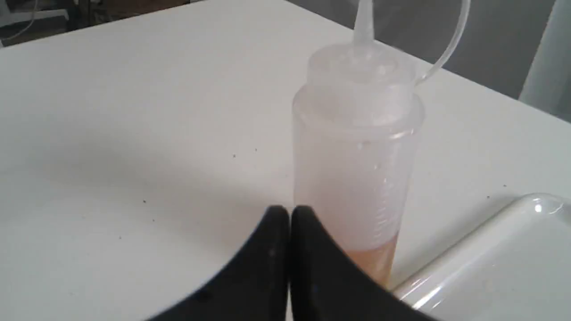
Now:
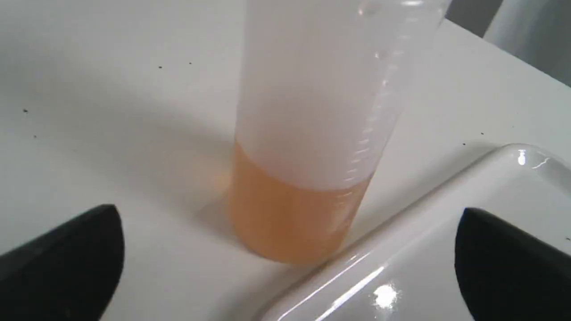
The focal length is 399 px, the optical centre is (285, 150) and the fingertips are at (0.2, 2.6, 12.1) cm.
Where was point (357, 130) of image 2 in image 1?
[374, 210]
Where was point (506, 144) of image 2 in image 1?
[525, 194]
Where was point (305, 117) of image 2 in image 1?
[338, 204]
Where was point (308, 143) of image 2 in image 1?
[343, 220]
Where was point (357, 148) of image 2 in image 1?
[377, 221]
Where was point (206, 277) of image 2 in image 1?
out of view
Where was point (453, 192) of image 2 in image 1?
[476, 241]
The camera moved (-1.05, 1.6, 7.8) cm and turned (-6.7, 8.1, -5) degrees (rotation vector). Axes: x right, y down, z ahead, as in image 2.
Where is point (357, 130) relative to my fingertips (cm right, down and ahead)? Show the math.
Same point in image 1: (374, 210)
Lens distortion: small
With the camera's turn undone = (374, 210) rotated by (6.7, -8.1, 5) degrees = (312, 167)
Disparity in x = 312 - 357 = -45 px
Pixels from centre = 312 - 285 = 27 px
Depth = (focal length · move right - pixels from centre · move ahead) / disparity = (399 · (-1.05) - 27 · 7.8) / (-45) = (-418.95 - 210.6) / (-45) = -629.55 / (-45) = 14.0 cm
Right of the camera = (x - centre x) · depth / focal length = (357 - 285) · 14.0 / 399 = 2.5 cm
Down from the camera = (y - centre y) · depth / focal length = (130 - 150) · 14.0 / 399 = -0.7 cm
From the fingertips = (right, down, depth) - fingertips = (2.5, -0.7, 14.0) - (0.2, 2.6, 12.1) = (2.3, -3.3, 1.9) cm
If I closed now, would that point be between the fingertips? no
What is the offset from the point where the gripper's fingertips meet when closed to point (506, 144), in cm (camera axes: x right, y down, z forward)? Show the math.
Same point in image 1: (525, 194)
Lens distortion: small
With the camera's turn undone = (525, 194) rotated by (6.7, -8.1, 5) degrees = (450, 163)
Disparity in x = 450 - 506 = -56 px
Pixels from centre = 450 - 285 = 165 px
Depth = (focal length · move right - pixels from centre · move ahead) / disparity = (399 · (-1.05) - 165 · 7.8) / (-56) = (-418.95 - 1287) / (-56) = -1705.95 / (-56) = 30.5 cm
Right of the camera = (x - centre x) · depth / focal length = (506 - 285) · 30.5 / 399 = 16.9 cm
Down from the camera = (y - centre y) · depth / focal length = (144 - 150) · 30.5 / 399 = -0.5 cm
From the fingertips = (right, down, depth) - fingertips = (16.9, -0.5, 30.5) - (0.2, 2.6, 12.1) = (16.7, -3.1, 18.4) cm
If I closed now, would that point be between the fingertips? no
